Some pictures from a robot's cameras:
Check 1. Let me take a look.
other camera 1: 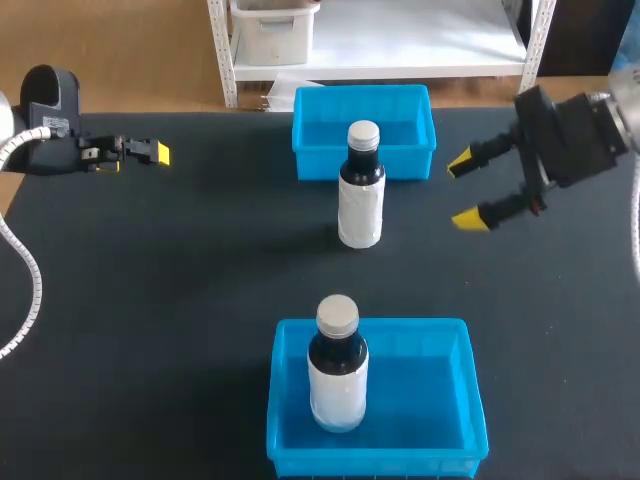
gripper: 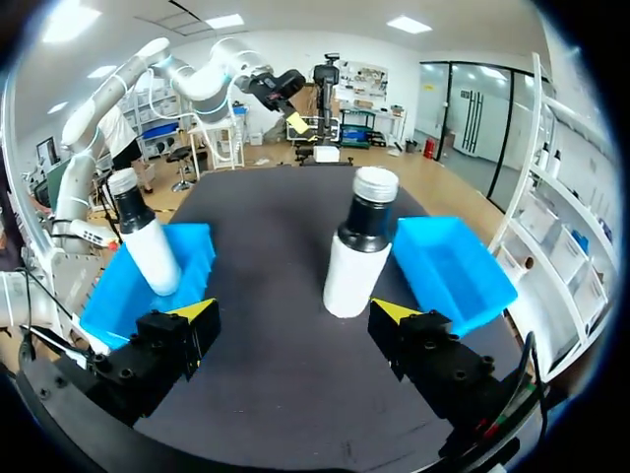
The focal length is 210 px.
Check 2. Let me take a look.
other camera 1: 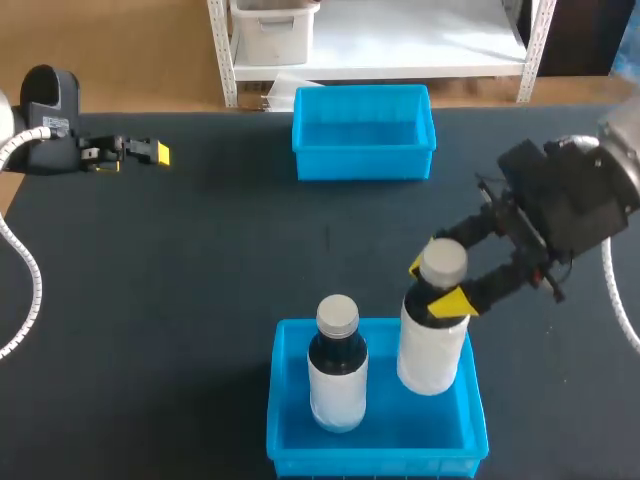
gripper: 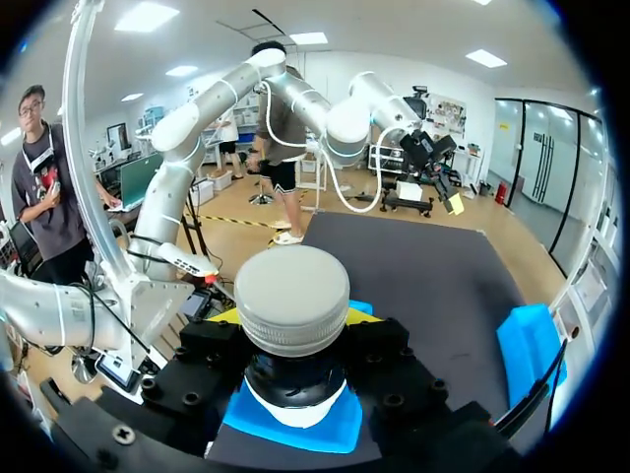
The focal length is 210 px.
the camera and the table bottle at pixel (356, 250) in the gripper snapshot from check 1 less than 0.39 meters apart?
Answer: Yes
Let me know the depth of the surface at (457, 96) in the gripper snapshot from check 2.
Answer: 2.78 meters
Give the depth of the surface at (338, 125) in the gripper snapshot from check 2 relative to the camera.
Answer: 0.40 meters
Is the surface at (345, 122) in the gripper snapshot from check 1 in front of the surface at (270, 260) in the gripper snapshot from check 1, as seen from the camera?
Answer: No
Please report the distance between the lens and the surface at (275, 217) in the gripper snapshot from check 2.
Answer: 2.22 meters
